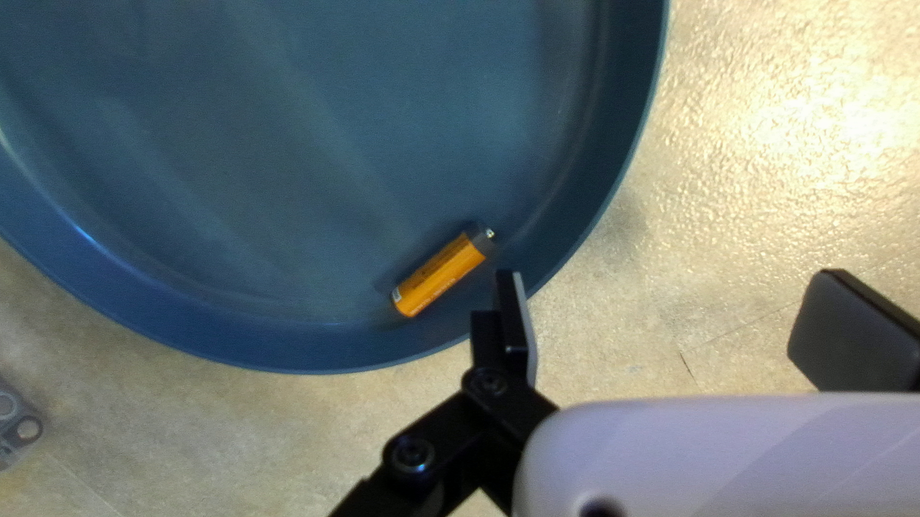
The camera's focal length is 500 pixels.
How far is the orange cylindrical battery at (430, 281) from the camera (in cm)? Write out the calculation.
Real span: about 4.9 cm
Opposite edges: (397, 309), (491, 230)
Span in the image = sqrt((491 - 397)^2 + (309 - 230)^2) = 123 px
Distance = focal length * real span / span in the image = 500 * 4.9 / 123 = 19.9 cm
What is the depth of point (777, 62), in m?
0.175
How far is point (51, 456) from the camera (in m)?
0.265
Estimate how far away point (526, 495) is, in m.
0.071
